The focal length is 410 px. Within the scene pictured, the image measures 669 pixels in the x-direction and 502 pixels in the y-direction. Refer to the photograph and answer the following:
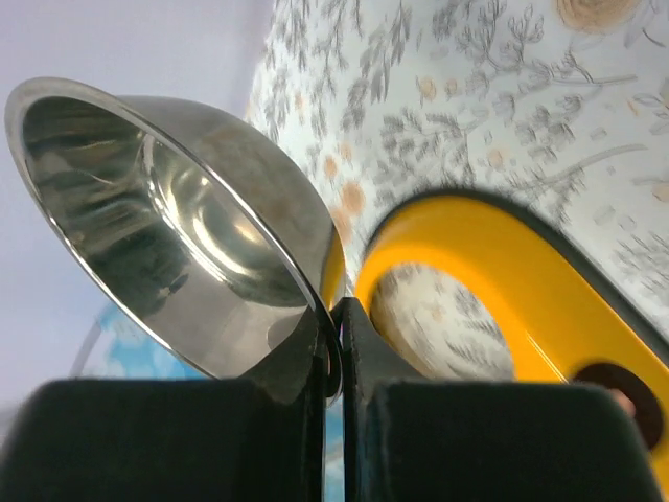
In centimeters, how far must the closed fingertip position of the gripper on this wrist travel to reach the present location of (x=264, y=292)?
6.3

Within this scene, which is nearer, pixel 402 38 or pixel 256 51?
pixel 402 38

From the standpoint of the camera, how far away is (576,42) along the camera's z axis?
20.3 cm

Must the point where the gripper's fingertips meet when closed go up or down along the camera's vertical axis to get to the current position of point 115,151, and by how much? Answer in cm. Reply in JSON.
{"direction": "up", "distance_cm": 6.1}

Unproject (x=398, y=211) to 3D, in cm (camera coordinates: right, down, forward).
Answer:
(4.7, -3.4, 32.4)

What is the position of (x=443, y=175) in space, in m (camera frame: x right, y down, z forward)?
(0.074, -0.056, 0.287)

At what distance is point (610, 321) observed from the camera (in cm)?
20.9

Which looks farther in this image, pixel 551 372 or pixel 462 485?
pixel 551 372

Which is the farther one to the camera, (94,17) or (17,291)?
(17,291)

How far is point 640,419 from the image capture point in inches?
7.71

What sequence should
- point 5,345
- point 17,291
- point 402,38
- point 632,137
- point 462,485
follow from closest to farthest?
point 462,485 < point 632,137 < point 402,38 < point 17,291 < point 5,345

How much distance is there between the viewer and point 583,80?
20.6 cm

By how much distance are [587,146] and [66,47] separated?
37.2 cm

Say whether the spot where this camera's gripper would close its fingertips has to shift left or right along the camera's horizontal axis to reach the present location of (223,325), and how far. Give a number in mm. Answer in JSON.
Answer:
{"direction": "left", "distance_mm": 54}

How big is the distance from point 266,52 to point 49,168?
0.994ft

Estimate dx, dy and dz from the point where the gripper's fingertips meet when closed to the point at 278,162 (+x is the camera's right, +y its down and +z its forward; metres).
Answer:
(-0.017, -0.048, -0.021)

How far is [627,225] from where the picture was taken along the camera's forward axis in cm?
21.0

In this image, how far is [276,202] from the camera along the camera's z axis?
0.379 ft

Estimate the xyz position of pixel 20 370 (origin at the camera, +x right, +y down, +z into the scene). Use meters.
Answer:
(-0.505, 0.183, 0.641)

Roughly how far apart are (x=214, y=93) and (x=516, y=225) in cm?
33.7

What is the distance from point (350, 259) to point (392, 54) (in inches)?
7.20

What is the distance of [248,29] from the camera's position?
39.0 centimetres

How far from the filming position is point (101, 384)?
3.4 cm

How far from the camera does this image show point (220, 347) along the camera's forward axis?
194 millimetres

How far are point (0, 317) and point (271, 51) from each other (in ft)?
1.557

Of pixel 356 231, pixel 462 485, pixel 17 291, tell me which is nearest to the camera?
pixel 462 485

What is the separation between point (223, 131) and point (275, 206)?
0.090 ft
